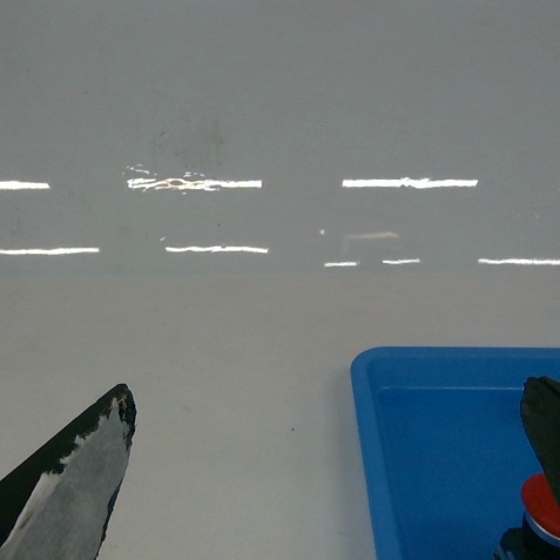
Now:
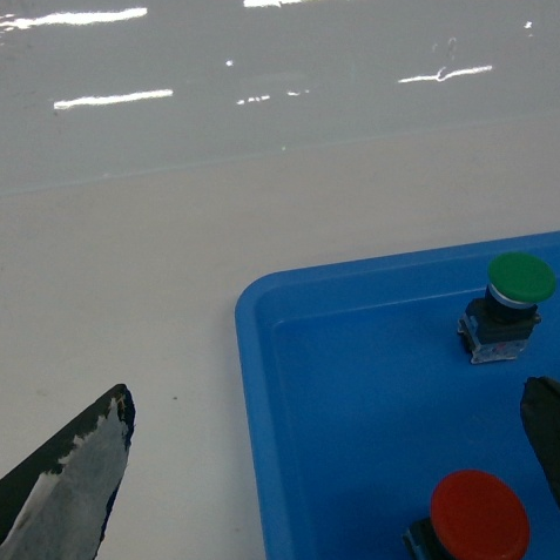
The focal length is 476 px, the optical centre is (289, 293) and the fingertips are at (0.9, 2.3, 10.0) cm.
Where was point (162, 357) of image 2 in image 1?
[284, 400]
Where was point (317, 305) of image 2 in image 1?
[417, 379]
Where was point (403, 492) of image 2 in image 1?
[491, 527]
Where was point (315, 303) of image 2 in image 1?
[415, 377]
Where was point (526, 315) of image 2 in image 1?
out of view
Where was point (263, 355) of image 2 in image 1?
[373, 402]
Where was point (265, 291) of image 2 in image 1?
[376, 358]
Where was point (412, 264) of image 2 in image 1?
[501, 355]
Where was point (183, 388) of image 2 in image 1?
[300, 423]
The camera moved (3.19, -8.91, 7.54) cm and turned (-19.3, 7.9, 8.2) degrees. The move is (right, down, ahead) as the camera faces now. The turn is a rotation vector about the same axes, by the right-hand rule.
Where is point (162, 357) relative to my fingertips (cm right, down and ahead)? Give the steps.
Match in image 1: (284, 400)
Lens distortion: small
Without the rotation = (284, 400) rotated by (19.3, -7.9, -8.2) degrees = (222, 243)
Parallax in y = 243 - 357 = -114 px
Pixels from centre = 243 - 293 = -50 px
Depth = (focal length * move down - pixels from centre * move ahead) / parallax = (476 * (-8.91) - (-50) * 7.54) / (-114) = (-4241.16 - (-377)) / (-114) = -3864.16 / (-114) = 33.9 cm
Right of the camera = (x - centre x) * depth / focal length = (162 - 289) * 33.9 / 476 = -9.0 cm
Down from the camera = (y - centre y) * depth / focal length = (357 - 293) * 33.9 / 476 = 4.6 cm
From the fingertips = (right, down, depth) - fingertips = (-9.0, 4.6, 33.9) - (0.9, 2.3, 10.0) = (-9.9, 2.3, 23.9) cm
Would the fingertips close on that exact spot? no
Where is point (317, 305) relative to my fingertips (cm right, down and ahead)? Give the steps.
Match in image 1: (417, 379)
Lens distortion: small
Without the rotation = (417, 379) rotated by (19.3, -7.9, -8.2) degrees = (348, 203)
Parallax in y = 203 - 305 = -102 px
Pixels from centre = 203 - 293 = -90 px
Depth = (focal length * move down - pixels from centre * move ahead) / parallax = (476 * (-8.91) - (-90) * 7.54) / (-102) = (-4241.16 - (-678.6)) / (-102) = -3562.56 / (-102) = 34.9 cm
Right of the camera = (x - centre x) * depth / focal length = (317 - 289) * 34.9 / 476 = 2.1 cm
Down from the camera = (y - centre y) * depth / focal length = (305 - 293) * 34.9 / 476 = 0.9 cm
From the fingertips = (right, down, depth) - fingertips = (2.1, 0.9, 34.9) - (0.9, 2.3, 10.0) = (1.2, -1.4, 24.9) cm
Would the fingertips close on that exact spot? no
